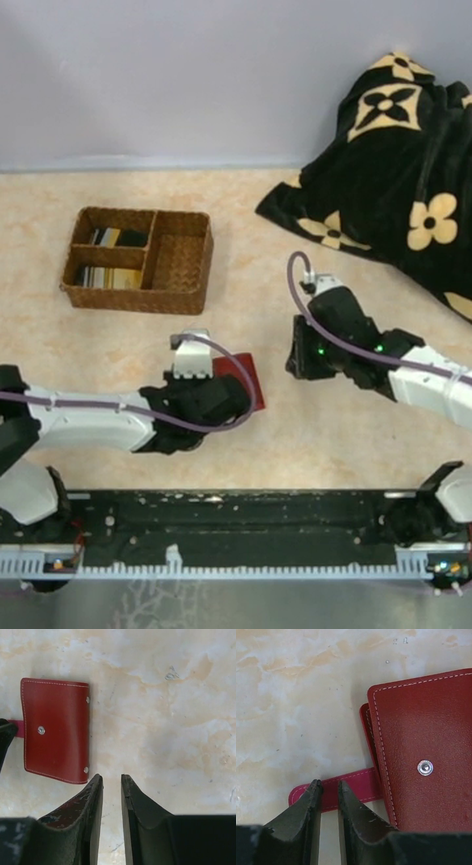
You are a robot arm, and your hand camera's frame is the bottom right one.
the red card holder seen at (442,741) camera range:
143 mm.
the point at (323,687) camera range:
156 mm.
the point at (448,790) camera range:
143 mm.
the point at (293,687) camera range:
154 mm.
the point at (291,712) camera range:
153 mm.
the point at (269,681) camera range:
152 mm.
